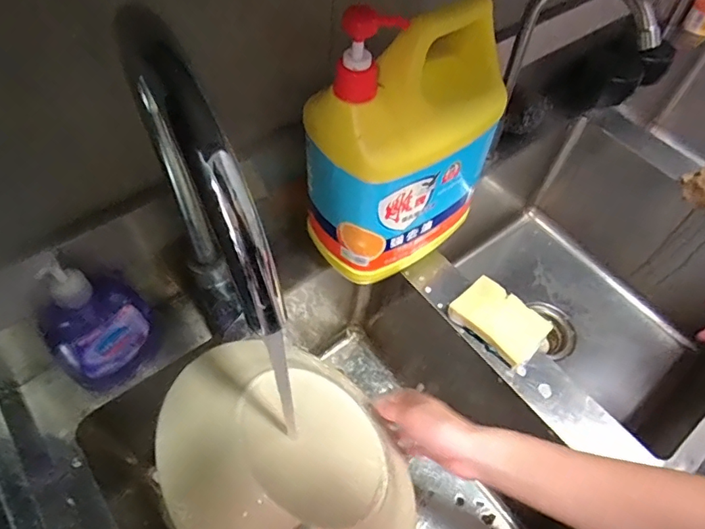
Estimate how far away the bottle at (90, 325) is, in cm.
48.7
